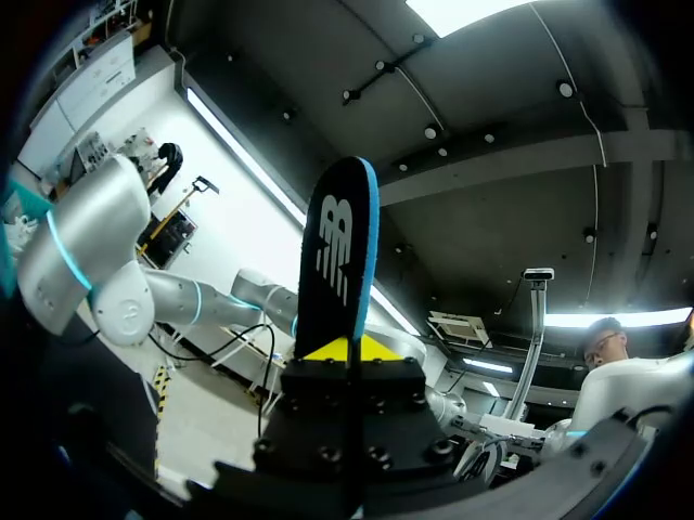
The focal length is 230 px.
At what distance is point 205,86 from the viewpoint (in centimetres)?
215.6

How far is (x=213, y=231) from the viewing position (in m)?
2.61

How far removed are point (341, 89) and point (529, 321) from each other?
471.2 cm

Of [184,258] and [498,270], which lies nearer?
[184,258]

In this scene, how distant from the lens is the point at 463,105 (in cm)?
152.4

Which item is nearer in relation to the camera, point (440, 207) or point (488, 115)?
point (488, 115)

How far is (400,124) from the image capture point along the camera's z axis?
6.897 feet

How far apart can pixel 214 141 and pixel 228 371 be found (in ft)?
11.14

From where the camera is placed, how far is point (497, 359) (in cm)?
423.6

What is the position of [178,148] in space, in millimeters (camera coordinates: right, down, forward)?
(-1897, -1163, 1754)

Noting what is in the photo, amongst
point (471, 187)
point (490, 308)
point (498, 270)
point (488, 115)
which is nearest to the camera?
point (488, 115)

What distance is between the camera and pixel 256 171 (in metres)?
2.72

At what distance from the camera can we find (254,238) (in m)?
2.95

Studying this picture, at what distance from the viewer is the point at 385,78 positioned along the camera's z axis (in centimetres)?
171.1

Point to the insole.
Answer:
(335, 261)

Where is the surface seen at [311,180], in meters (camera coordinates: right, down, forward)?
(-0.581, -1.085, 3.154)

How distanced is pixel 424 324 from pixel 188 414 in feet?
14.00

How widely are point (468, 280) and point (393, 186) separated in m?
2.18
